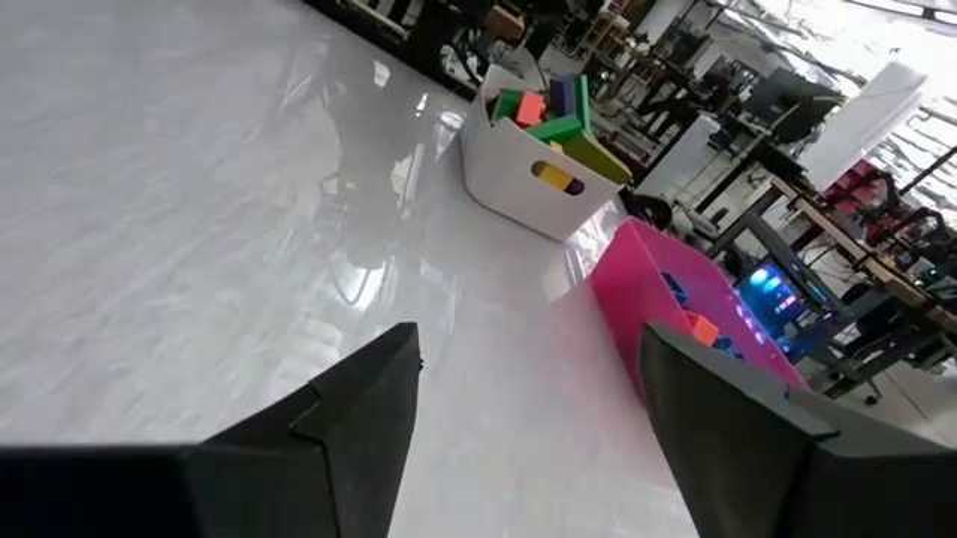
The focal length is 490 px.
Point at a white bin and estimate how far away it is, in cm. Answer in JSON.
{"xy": [503, 151], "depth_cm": 43.4}
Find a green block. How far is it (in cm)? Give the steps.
Position in the image: (583, 148)
Endpoints: (570, 139), (629, 174)
Apparent size = √((629 − 570)² + (174 − 139)²) = 69 px
True size ≈ 6.6 cm
Distance = focal length × true size / apparent size = 490 × 6.6 / 69 = 46.9 cm
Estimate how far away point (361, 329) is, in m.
0.267
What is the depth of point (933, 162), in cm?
327.3
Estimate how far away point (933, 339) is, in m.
2.879
